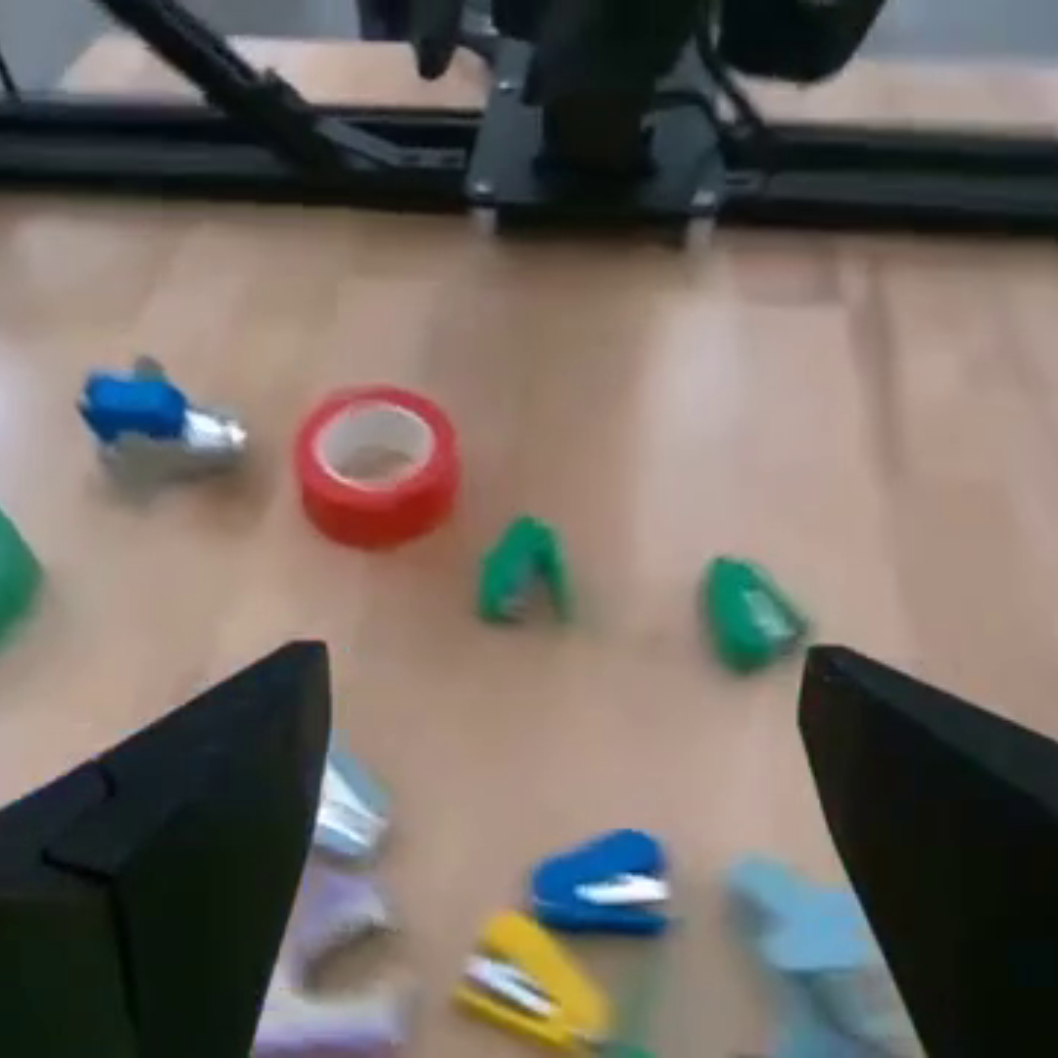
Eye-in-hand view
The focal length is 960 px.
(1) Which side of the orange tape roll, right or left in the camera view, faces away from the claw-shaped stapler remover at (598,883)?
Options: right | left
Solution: left
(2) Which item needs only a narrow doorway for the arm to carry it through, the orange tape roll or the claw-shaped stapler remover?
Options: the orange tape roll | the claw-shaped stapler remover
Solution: the claw-shaped stapler remover
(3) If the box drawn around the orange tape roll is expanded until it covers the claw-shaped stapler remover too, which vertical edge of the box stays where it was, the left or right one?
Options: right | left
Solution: left
